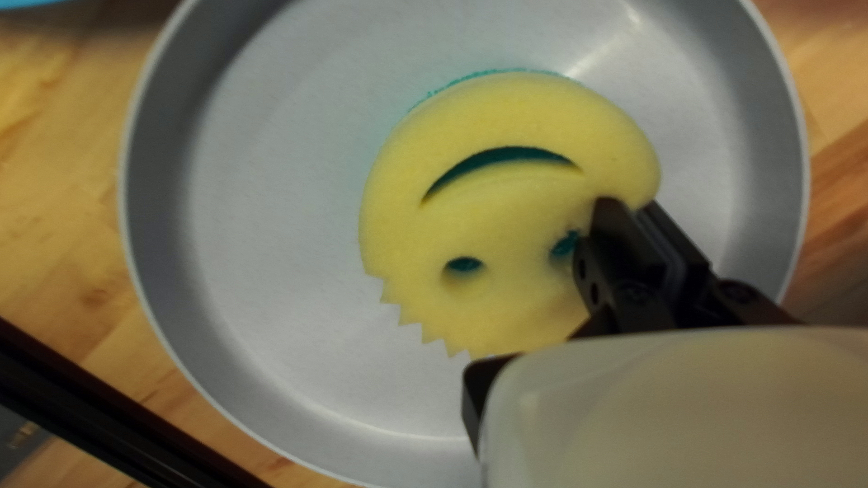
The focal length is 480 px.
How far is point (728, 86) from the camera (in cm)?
16.8
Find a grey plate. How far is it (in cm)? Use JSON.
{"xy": [285, 82], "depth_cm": 16.8}
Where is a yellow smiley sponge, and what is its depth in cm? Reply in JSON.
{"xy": [502, 158], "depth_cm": 14.7}
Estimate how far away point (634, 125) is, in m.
0.139
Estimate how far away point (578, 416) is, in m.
0.067
